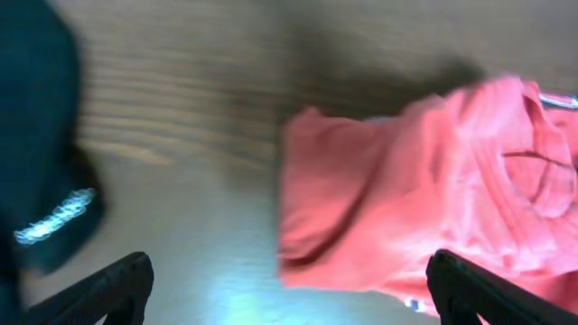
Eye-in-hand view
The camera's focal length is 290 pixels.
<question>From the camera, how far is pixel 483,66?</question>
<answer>Approximately 10.2 inches.</answer>
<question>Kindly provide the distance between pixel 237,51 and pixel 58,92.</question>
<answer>Approximately 5.7 inches.</answer>
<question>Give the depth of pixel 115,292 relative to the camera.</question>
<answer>Approximately 3.0 inches.</answer>
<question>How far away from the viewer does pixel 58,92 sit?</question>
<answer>Approximately 8.9 inches.</answer>
